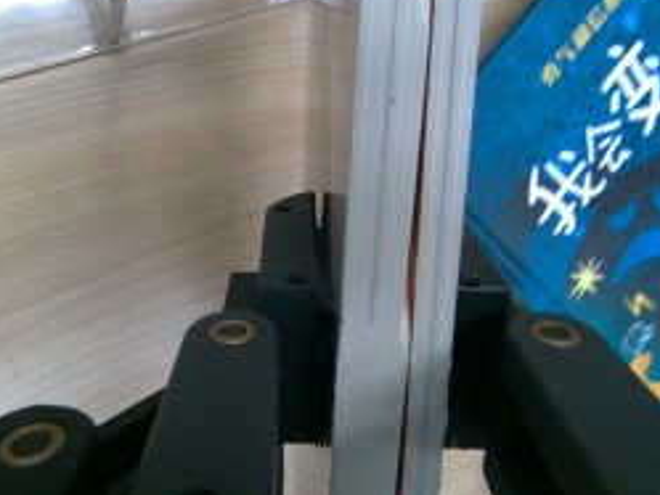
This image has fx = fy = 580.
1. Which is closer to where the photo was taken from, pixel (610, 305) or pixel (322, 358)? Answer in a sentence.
In the depth comparison of pixel (610, 305) and pixel (322, 358), the closer one is pixel (322, 358).
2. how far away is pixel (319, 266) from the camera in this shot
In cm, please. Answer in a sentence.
Pixel (319, 266) is at a depth of 9 cm.
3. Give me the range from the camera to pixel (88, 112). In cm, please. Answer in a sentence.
Measured from the camera, pixel (88, 112) is 19 cm away.
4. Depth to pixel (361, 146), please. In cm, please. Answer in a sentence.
The distance from the camera to pixel (361, 146) is 7 cm.
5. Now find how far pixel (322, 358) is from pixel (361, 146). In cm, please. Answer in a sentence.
The 3D distance between pixel (361, 146) and pixel (322, 358) comes to 3 cm.
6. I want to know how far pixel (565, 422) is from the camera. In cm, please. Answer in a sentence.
Pixel (565, 422) appears at a camera distance of 6 cm.
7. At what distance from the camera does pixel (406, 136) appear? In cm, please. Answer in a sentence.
The z-distance from the camera to pixel (406, 136) is 7 cm.
